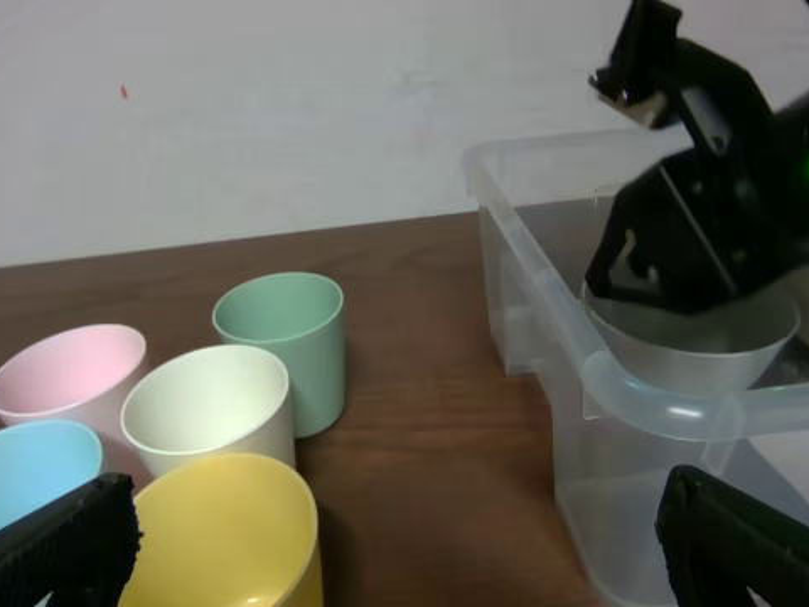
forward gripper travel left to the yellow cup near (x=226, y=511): 9.5 centimetres
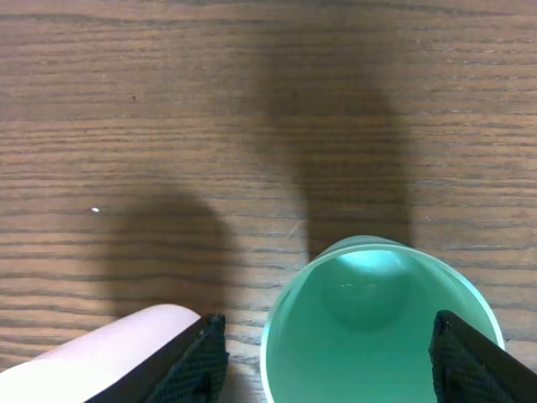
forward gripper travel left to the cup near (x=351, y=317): 7.7 centimetres
